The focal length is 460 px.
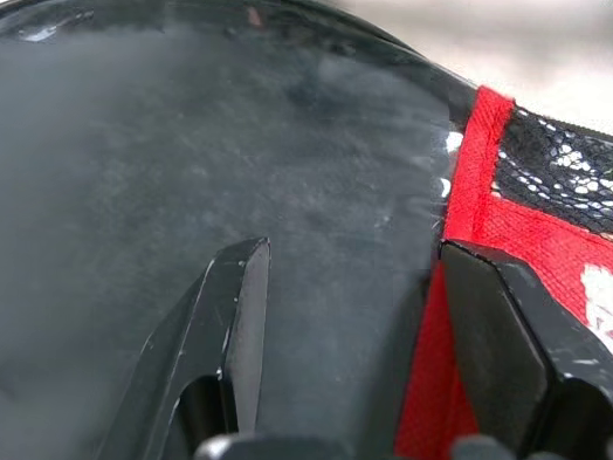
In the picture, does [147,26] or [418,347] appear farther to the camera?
[147,26]

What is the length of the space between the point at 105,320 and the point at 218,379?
0.169 feet

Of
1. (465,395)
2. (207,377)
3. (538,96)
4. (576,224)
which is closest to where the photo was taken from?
(207,377)

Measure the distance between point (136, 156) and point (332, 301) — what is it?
69mm

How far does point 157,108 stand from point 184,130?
0.013m

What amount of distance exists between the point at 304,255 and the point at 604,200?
0.088 m

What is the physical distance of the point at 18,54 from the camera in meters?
0.150

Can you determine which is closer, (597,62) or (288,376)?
(288,376)

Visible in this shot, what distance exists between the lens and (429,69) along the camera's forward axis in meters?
0.166

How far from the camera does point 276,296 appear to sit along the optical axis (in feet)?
0.363

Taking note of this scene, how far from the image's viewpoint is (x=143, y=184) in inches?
4.97

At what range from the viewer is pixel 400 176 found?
13.4 centimetres

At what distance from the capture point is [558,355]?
63 millimetres

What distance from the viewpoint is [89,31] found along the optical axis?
6.22 inches

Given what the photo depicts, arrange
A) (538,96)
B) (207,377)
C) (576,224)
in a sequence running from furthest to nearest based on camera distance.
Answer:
(538,96) → (576,224) → (207,377)

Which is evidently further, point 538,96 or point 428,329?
point 538,96

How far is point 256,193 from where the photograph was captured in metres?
0.128

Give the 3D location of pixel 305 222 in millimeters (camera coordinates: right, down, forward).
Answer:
(0, -2, 123)

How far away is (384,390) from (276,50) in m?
0.122

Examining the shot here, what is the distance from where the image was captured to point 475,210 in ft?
0.411

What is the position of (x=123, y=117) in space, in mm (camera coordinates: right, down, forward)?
(-55, -34, 138)

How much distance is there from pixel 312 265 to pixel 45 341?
61mm

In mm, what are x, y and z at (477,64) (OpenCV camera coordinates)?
(73, -70, 191)
